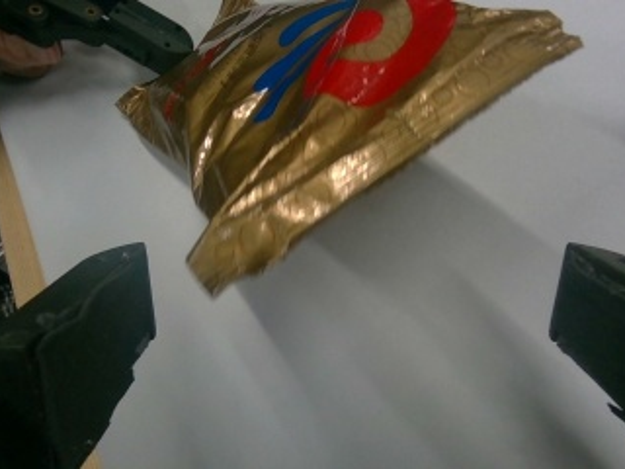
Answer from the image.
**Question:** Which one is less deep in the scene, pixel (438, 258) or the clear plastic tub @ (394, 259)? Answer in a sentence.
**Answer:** No clear plastic tub in view, so I can't say.

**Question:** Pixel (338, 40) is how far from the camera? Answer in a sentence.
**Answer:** From the viewpoint of this photo, pixel (338, 40) is 10.6 cm away.

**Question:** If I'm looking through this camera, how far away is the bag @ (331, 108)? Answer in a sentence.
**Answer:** The z-distance from the camera to the bag @ (331, 108) is 9.5 cm.

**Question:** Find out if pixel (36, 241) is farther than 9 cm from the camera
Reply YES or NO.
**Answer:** YES

